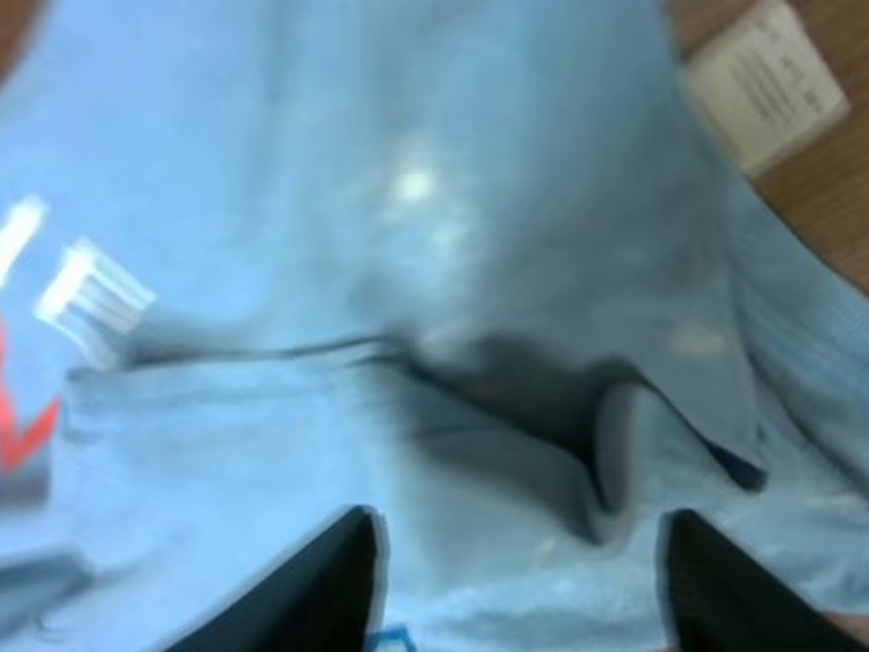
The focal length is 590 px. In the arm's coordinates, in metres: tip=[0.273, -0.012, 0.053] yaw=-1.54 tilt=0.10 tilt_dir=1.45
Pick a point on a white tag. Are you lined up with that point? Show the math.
White tag: at (764, 87)
Spot straight below the gripper: (544, 367)
Gap right in the image ≈ 0.045 m
Gap up in the image ≈ 0.066 m
Image right, in the arm's axes = (cos(yaw), sin(yaw)) = (cos(-1.54), sin(-1.54)) = (0.031, -1.000)
Image up, in the arm's axes = (-sin(yaw), cos(yaw)) = (1.000, 0.031)
Move = gap right · image right + gap up · image up = 0.045 · (0.031, -1.000) + 0.066 · (1.000, 0.031) = (0.067, -0.043) m
Target = tip + move = (0.273, -0.012) + (0.067, -0.043) = (0.340, -0.055) m
Length of the move = √(0.067² + (-0.043)²) = 0.080 m
Lined up (within 0.02 m)? 0.080 ≥ 0.02, so no
